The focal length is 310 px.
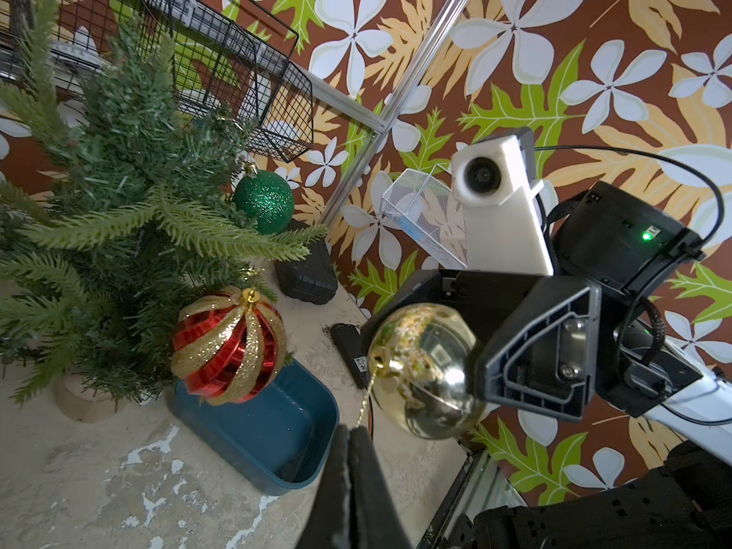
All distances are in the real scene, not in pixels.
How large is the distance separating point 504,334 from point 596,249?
138 millimetres

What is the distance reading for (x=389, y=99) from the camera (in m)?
0.817

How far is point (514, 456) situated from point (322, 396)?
50.8cm

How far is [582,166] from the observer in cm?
61.8

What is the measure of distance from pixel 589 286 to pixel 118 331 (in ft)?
1.045

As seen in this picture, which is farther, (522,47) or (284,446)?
(522,47)

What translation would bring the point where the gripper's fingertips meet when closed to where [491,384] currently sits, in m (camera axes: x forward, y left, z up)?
(0.029, -0.054, 0.009)

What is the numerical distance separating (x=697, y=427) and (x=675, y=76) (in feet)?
1.858

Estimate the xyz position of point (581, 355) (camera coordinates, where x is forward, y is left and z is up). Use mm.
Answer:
(158, -106, -37)

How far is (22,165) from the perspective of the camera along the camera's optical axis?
420 mm

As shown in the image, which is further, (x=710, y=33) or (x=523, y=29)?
(x=523, y=29)

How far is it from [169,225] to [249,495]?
0.382 meters

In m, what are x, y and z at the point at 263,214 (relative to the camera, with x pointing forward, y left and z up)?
(0.276, 0.095, 0.052)

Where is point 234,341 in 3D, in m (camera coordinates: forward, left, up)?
(0.181, 0.080, -0.038)

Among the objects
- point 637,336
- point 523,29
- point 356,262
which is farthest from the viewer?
point 356,262

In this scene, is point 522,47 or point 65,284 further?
point 522,47

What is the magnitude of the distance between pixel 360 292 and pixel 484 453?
1.657ft

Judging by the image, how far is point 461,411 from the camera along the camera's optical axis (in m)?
0.127

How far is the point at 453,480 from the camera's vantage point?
2.113 feet

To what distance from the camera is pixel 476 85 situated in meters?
0.722

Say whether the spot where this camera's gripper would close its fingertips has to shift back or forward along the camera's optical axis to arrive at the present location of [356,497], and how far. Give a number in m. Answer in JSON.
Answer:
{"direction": "back", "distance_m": 0.029}

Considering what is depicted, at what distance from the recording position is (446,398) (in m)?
0.125

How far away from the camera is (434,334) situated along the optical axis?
13.1 cm

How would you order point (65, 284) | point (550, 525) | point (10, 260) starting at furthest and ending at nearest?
point (550, 525), point (65, 284), point (10, 260)

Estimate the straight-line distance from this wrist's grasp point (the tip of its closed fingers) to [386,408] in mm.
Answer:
42

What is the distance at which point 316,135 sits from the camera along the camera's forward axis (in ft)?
2.436

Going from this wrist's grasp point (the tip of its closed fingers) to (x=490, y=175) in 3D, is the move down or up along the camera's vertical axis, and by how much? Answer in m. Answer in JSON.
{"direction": "up", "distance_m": 0.102}
